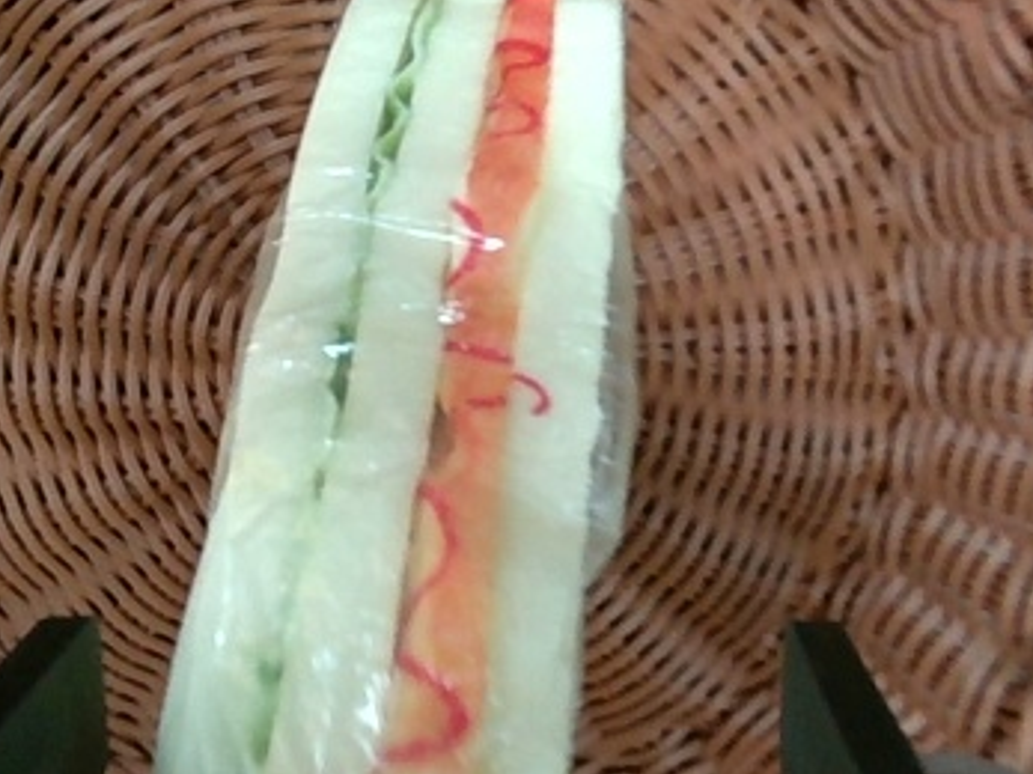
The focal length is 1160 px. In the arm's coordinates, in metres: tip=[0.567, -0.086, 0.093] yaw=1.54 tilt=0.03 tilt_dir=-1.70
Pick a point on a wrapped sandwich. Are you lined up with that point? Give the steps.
Wrapped sandwich: at (412, 492)
Going straight down, the gripper lands at: (452, 638)
Error right in the image ≈ -0.003 m
Error up in the image ≈ 0.027 m
Image right, in the arm's axes = (cos(yaw), sin(yaw)) = (cos(1.54), sin(1.54)) = (0.031, 1.000)
Image up, in the arm's axes = (-sin(yaw), cos(yaw)) = (-1.000, 0.031)
Move = error right × image right + error up × image up = -0.003 × (0.031, 1.000) + 0.027 × (-1.000, 0.031) = (-0.027, -0.002) m
New position = tip + move = (0.567, -0.086) + (-0.027, -0.002) = (0.540, -0.088) m
Length of the move = √((-0.027)² + (-0.002)²) = 0.027 m
Lined up (within 0.02 m)? 0.027 ≥ 0.02, so no
